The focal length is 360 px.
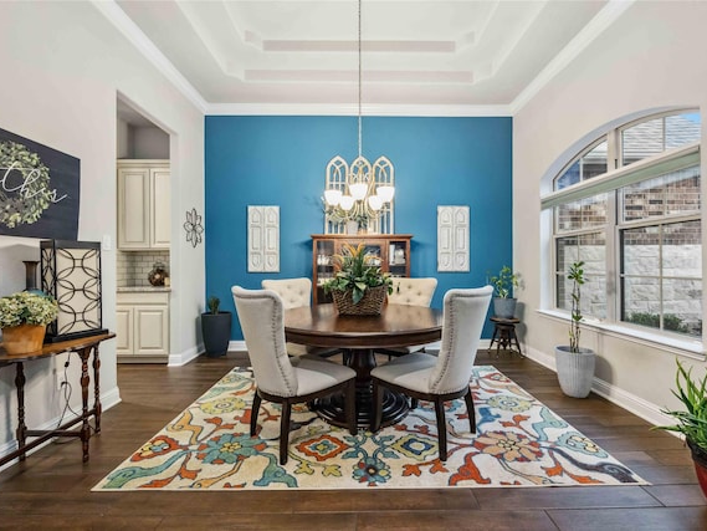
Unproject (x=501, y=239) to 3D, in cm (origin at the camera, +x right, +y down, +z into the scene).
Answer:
(194, -34, 474)

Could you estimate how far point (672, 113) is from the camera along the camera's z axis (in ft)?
8.35

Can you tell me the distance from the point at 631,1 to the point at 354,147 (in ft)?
9.63

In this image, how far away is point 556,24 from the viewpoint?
10.1 ft

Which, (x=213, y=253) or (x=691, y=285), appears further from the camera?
(x=213, y=253)

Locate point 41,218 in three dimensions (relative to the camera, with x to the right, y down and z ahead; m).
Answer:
(-1.92, -0.29, 2.28)

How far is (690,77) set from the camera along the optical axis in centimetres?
227

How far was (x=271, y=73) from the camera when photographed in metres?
4.16

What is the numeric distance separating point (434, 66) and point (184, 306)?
12.7 feet

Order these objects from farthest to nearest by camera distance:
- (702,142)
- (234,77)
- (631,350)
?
(234,77) → (631,350) → (702,142)

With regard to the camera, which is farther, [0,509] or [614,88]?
[614,88]

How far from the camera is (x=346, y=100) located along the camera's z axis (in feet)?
15.0

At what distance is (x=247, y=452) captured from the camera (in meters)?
2.21

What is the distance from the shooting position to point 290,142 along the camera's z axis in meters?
4.74

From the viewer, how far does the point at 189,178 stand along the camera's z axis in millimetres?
4355

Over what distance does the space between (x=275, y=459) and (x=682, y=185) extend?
3.27m

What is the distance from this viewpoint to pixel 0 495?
182 centimetres

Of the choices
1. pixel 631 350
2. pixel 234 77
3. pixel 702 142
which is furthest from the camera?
pixel 234 77

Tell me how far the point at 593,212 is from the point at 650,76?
1.22 metres

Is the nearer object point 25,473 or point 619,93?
point 25,473

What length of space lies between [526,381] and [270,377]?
2.53m

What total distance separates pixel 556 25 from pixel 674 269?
7.32 ft

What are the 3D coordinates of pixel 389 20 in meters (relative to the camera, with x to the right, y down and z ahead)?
(0.33, -2.26, 3.36)
